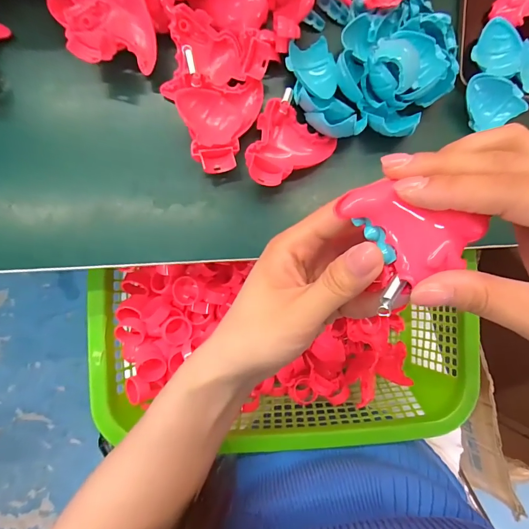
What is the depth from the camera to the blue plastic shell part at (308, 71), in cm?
26.5
